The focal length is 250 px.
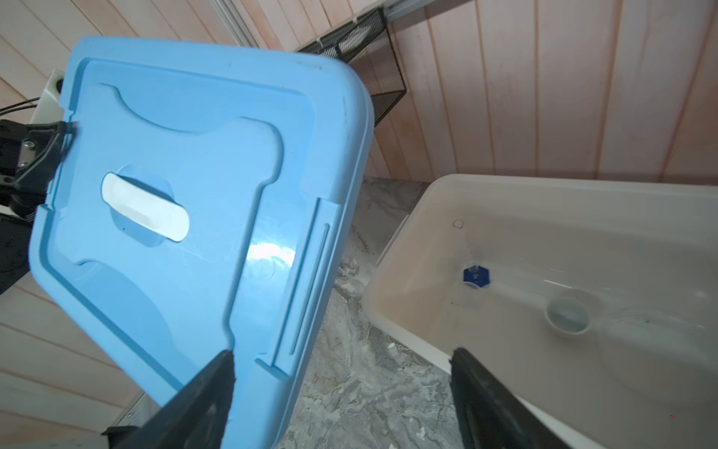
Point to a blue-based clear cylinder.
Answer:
[476,275]

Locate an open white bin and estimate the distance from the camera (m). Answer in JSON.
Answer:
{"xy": [544, 182], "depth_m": 0.289}

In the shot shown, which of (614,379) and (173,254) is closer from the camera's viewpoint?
(173,254)

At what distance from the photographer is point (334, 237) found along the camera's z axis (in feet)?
0.427

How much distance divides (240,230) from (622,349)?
439mm

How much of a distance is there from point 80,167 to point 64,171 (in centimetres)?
3.5

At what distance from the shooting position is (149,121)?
0.652 ft

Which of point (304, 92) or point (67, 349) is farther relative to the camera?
point (67, 349)

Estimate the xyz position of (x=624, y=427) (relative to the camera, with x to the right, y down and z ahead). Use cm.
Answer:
(29.4, 20.1, 26.0)

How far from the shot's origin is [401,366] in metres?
0.405

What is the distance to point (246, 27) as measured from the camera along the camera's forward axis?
2.196 feet

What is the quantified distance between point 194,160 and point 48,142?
20.5 cm

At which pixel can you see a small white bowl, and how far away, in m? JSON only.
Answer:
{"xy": [567, 314], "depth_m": 0.319}

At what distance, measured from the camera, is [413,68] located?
18.61 inches

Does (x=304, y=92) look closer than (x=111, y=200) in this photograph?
Yes

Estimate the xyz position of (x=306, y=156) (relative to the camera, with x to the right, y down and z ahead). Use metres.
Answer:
(-0.020, -0.033, 0.140)

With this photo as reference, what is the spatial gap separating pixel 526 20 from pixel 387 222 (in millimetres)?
414

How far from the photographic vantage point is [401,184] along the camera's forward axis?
70.5 cm

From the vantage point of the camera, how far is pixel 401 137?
2.003 ft

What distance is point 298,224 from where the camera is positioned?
0.141 metres
